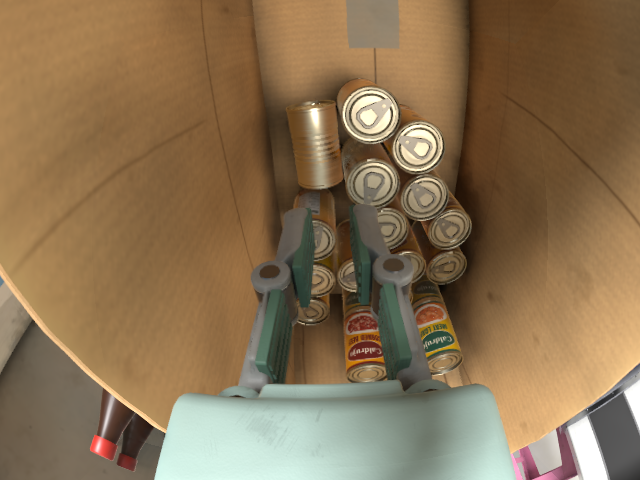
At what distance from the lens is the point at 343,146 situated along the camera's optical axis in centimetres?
33.1

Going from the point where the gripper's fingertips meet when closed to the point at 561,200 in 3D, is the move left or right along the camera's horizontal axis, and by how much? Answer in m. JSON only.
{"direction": "right", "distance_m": 0.186}

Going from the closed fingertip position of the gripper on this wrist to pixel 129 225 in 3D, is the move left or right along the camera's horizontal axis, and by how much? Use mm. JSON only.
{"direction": "left", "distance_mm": 89}

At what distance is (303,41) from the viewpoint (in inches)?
10.27

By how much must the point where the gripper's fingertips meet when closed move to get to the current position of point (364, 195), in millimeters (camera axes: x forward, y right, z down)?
(140, 37, -45)

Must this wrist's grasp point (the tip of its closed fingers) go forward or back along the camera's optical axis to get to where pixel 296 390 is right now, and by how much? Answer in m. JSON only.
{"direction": "back", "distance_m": 0.078}

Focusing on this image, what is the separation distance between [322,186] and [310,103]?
3.83 inches

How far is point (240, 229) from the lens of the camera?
0.231m

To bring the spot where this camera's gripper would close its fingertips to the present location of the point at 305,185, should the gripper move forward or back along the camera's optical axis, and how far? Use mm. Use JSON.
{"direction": "forward", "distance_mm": 179}

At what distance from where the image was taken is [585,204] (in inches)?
5.86

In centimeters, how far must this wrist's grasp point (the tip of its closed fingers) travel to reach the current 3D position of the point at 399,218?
17.6

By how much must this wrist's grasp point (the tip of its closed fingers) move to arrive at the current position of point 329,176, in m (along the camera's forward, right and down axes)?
(0.169, 0.004, -0.070)

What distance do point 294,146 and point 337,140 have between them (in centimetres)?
4.6

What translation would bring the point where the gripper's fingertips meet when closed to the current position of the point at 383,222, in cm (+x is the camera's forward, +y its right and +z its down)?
(15.9, 6.0, -2.0)

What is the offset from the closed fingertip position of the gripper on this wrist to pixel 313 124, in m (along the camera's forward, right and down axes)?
(0.133, -0.012, -0.115)

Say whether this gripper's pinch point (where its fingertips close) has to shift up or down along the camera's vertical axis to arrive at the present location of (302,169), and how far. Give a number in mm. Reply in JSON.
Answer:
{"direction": "up", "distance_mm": 77}

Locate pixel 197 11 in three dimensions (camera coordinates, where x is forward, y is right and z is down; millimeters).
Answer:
(134, -79, -147)

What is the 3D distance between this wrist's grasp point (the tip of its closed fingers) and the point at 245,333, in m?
0.138

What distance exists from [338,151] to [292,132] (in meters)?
0.054

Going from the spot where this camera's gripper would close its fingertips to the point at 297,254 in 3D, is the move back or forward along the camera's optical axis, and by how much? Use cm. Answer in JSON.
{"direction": "back", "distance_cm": 2.4}
